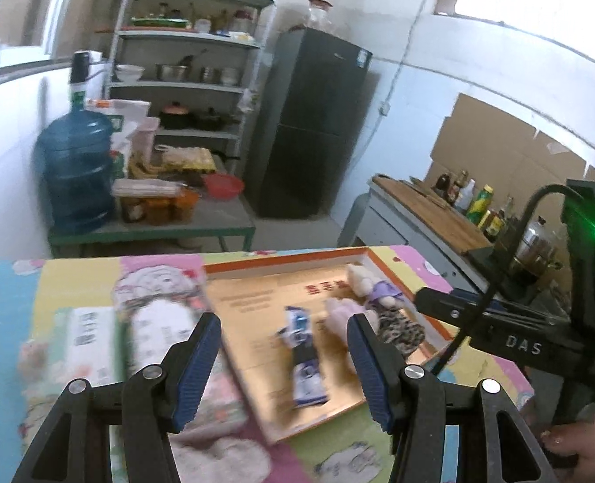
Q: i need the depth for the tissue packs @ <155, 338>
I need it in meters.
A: 0.200
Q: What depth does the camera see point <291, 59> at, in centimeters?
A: 153.3
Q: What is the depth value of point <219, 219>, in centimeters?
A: 101.4
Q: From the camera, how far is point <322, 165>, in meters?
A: 2.109
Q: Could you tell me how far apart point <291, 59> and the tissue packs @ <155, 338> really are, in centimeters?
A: 186.6
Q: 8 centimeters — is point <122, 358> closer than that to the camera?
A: No.
